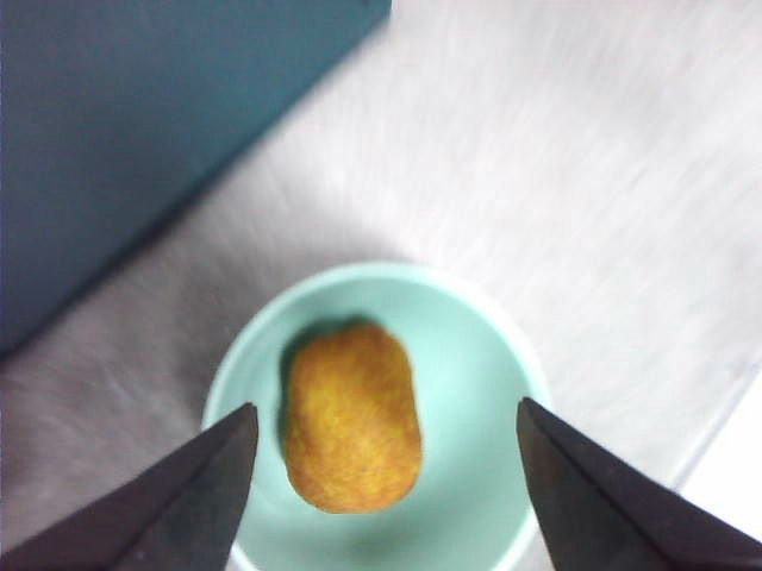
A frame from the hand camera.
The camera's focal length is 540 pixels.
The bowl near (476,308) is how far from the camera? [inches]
about 8.2 in
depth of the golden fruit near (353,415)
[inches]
about 7.7 in
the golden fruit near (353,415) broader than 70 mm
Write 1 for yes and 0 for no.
0
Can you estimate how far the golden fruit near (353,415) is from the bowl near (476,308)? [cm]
about 6.2 cm
